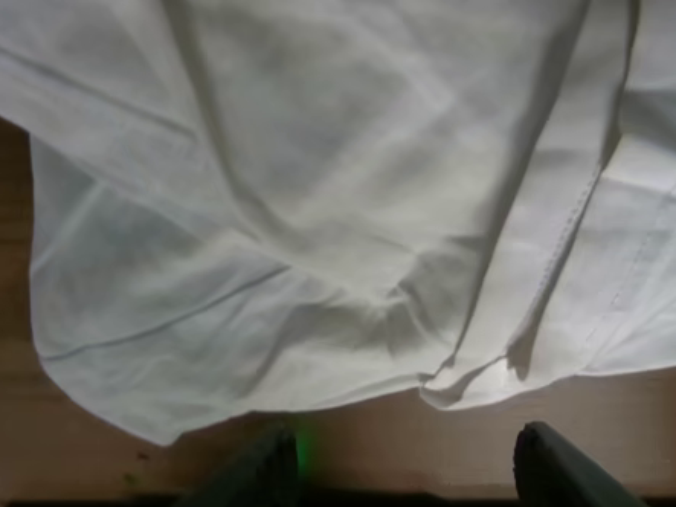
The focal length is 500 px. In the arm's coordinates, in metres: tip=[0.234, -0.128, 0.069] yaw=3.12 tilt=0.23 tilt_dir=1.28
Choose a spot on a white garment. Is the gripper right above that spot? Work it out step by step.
White garment: at (319, 245)
Spot straight below the gripper: (419, 229)
Error right in the image ≈ -0.031 m
Error up in the image ≈ -0.004 m
Image right, in the arm's axes = (cos(yaw), sin(yaw)) = (cos(3.12), sin(3.12)) = (-1.000, 0.022)
Image up, in the arm's axes = (-sin(yaw), cos(yaw)) = (-0.022, -1.000)
Move = error right * image right + error up * image up = -0.031 * (-1.000, 0.022) + (-0.004) * (-0.022, -1.000) = (0.031, 0.003) m
Target = tip + move = (0.234, -0.128) + (0.031, 0.003) = (0.265, -0.125) m
Distance to move = sqrt(0.031^2 + 0.003^2) = 0.031 m
Lined up (within 0.02 m)? 0.031 >= 0.02, so no
